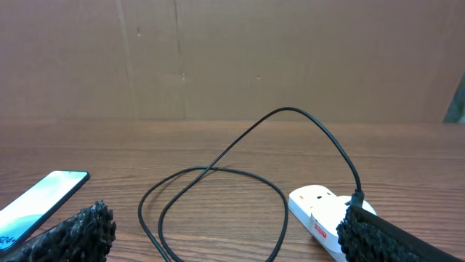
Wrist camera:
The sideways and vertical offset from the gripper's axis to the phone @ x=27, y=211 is 29.5 cm left and 17.7 cm down.
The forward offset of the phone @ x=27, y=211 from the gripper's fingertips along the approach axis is 18.5 cm.
